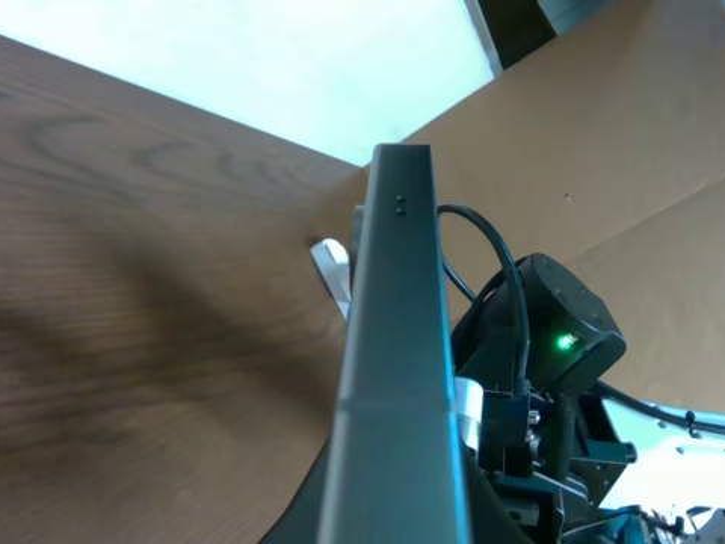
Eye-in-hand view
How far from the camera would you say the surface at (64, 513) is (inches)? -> 11.8 in
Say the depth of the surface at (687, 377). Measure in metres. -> 0.892 m
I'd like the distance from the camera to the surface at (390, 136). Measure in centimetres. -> 108.1 cm
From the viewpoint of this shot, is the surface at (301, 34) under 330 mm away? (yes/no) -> no
